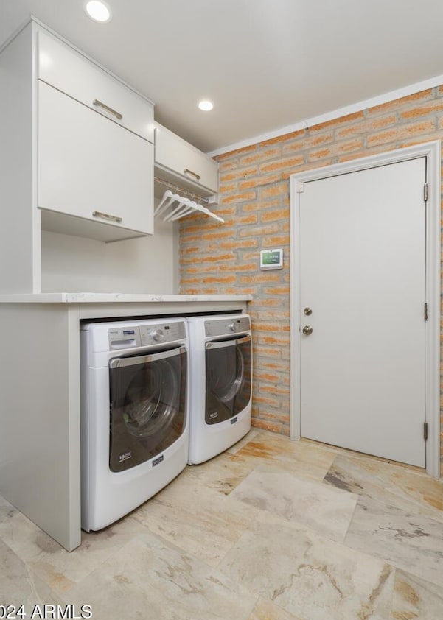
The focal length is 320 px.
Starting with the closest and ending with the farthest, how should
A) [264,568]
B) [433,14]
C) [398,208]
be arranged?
[264,568], [433,14], [398,208]

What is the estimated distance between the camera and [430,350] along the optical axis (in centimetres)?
190

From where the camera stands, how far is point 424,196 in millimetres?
1905

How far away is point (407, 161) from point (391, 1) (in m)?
0.82

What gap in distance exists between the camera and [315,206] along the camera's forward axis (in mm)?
2273

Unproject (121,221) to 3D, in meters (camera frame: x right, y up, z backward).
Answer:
(-0.60, 0.53, -1.89)

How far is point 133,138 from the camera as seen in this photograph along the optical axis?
192 cm

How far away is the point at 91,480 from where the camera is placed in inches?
51.4

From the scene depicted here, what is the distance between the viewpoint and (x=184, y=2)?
1387 mm

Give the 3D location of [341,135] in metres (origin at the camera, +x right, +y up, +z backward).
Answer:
(0.82, 1.19, -2.17)

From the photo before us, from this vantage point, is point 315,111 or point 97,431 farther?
point 315,111

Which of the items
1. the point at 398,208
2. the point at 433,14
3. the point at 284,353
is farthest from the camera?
the point at 284,353

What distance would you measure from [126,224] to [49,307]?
819 mm

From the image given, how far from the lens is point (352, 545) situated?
132 cm

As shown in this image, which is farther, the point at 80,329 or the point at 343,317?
the point at 343,317

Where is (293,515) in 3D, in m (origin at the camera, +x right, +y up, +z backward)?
(0.34, -0.98, -1.50)

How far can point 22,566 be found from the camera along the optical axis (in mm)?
1185

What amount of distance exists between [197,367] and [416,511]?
1.31 m

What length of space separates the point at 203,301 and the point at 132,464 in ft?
3.28

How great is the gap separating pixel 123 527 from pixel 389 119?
272 cm

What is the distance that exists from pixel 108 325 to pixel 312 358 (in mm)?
1536

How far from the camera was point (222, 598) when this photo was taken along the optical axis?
3.53 feet

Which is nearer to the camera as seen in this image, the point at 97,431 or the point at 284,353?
the point at 97,431
